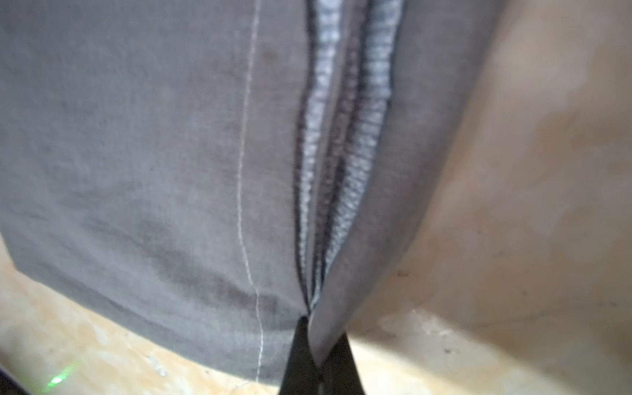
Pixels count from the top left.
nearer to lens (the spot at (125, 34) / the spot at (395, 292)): the spot at (125, 34)
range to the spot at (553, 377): 3 in
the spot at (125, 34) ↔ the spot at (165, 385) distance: 7 in
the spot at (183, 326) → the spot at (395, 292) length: 4 in
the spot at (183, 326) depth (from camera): 5 in
